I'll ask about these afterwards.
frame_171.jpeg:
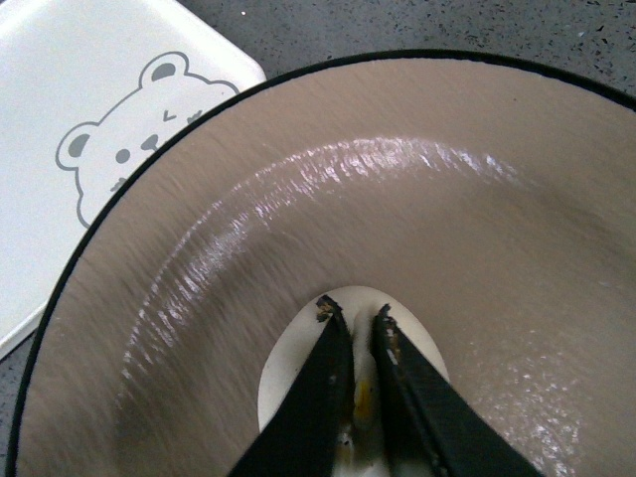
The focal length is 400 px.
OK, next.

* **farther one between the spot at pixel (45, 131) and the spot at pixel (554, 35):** The spot at pixel (45, 131).
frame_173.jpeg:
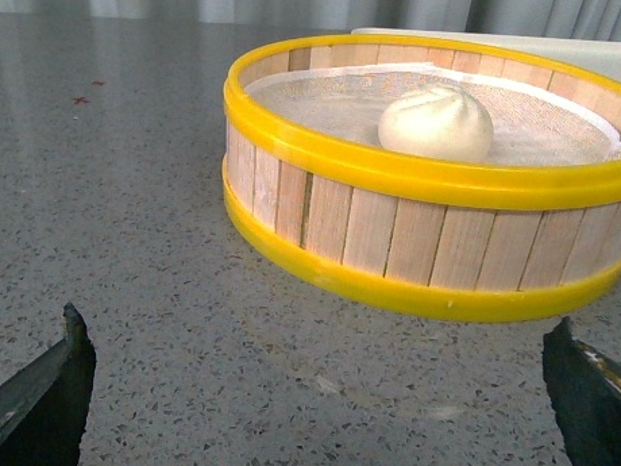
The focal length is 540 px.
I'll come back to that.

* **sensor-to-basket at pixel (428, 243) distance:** 20.7 centimetres.
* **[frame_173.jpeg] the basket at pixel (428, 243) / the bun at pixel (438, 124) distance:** 8.6 centimetres.
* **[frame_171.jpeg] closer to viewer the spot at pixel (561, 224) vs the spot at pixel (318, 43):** The spot at pixel (561, 224).
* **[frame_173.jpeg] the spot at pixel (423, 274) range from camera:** 21.4 centimetres.
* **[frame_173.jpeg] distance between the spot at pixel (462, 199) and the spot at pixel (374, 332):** 6.1 centimetres.
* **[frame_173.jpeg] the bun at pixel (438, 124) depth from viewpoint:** 27.0 centimetres.
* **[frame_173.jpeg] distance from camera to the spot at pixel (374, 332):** 21.4 centimetres.
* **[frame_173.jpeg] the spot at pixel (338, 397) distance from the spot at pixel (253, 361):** 3.3 centimetres.
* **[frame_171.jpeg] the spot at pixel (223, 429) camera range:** 13.2 centimetres.
